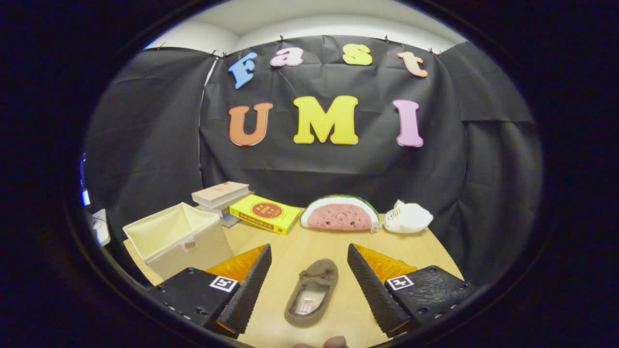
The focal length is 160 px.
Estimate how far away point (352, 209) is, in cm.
54.2
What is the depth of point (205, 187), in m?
1.05
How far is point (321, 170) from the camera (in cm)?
84.9
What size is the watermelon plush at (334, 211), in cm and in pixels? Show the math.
Physical size ≈ 28.1 cm
Opposite edges: (304, 210), (378, 214)
Size in pixels = √((378 - 304)² + (214 - 210)²) = 74 px
